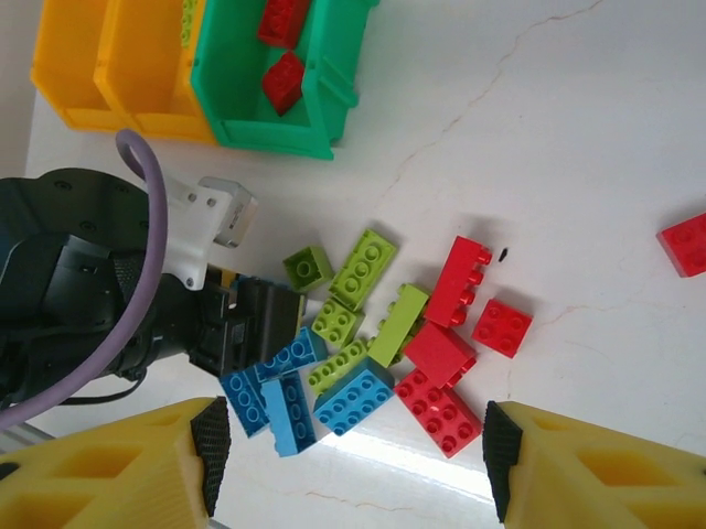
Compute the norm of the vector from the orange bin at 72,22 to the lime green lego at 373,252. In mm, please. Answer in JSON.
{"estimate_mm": 437}
